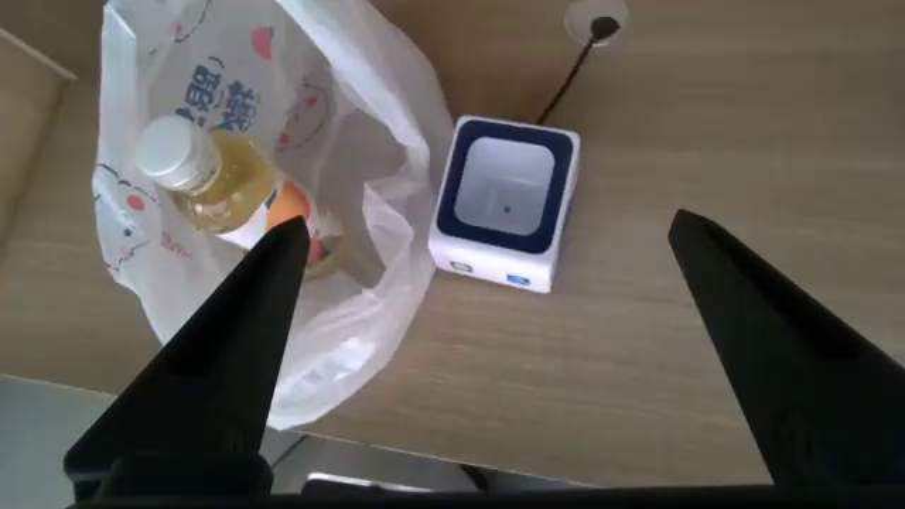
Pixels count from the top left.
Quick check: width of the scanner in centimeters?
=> 9.1 cm
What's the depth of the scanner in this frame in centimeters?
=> 32.5 cm
